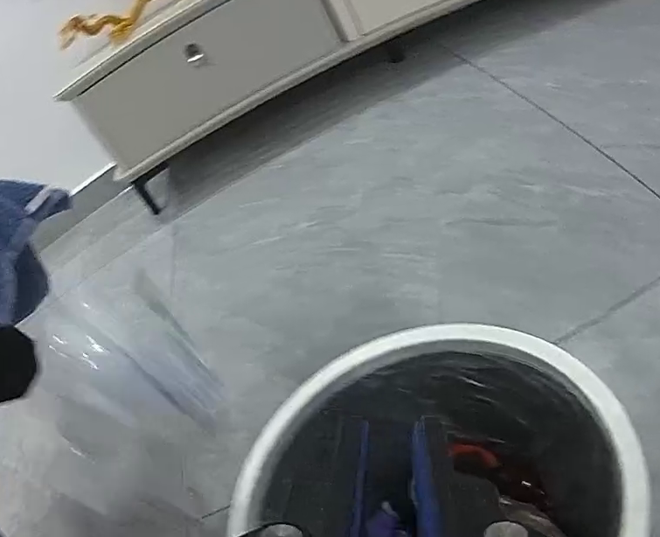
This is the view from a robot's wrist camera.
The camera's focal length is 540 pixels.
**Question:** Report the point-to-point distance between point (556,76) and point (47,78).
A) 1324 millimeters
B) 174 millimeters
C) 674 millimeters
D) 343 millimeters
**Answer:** A) 1324 millimeters

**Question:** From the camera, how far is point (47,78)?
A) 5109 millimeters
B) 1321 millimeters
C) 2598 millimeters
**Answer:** B) 1321 millimeters

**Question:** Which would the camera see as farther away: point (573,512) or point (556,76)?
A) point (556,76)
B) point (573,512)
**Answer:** A) point (556,76)

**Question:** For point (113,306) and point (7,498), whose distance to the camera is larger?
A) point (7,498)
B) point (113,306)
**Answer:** B) point (113,306)

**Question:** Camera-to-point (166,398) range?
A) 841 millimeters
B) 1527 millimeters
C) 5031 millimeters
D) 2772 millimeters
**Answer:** A) 841 millimeters

